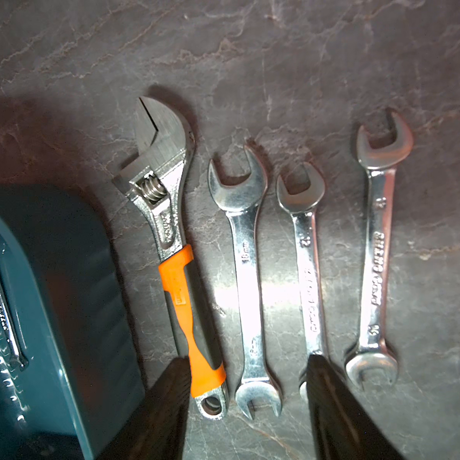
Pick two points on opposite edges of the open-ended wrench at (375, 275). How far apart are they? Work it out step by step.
Physical size ≈ 12.4 cm
Edge pixels: (369, 369), (384, 147)
Apparent size = √((384 - 369)² + (369 - 147)²) = 223 px
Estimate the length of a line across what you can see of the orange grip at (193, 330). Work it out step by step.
Physical size ≈ 9.1 cm
Edge pixels: (172, 256), (211, 389)
Apparent size = √((211 - 172)² + (389 - 256)²) = 139 px
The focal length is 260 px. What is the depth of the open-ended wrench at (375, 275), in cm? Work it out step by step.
Depth = focal length · physical size / apparent size = 260 · 12.4 / 223 = 14.5 cm
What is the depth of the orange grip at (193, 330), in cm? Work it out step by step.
Depth = focal length · physical size / apparent size = 260 · 9.1 / 139 = 17.0 cm
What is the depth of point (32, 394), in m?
0.227
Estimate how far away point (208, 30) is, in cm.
13.9
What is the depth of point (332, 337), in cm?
16.5
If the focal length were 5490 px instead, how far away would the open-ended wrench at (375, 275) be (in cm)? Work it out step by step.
Depth = focal length · physical size / apparent size = 5490 · 12.4 / 223 = 305.3 cm
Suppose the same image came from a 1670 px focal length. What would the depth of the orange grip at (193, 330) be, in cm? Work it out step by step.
Depth = focal length · physical size / apparent size = 1670 · 9.1 / 139 = 109.3 cm
